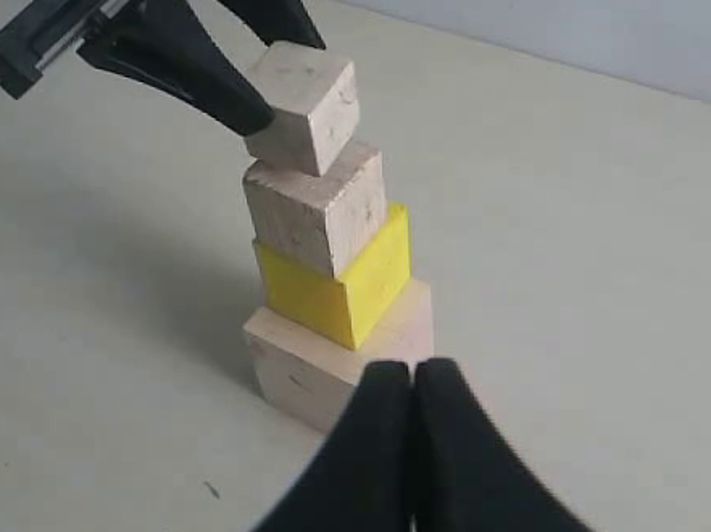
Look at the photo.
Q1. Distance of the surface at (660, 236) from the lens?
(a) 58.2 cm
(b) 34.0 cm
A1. a

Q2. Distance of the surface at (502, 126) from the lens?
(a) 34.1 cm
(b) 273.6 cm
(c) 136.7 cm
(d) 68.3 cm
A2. d

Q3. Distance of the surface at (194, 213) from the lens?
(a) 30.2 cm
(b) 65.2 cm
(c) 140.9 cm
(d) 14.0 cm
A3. b

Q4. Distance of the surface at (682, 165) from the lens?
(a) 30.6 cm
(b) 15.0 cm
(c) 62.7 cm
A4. c

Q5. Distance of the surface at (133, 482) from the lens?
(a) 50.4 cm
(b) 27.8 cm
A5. a

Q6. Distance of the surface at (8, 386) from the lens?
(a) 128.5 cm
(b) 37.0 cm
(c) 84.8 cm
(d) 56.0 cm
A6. d

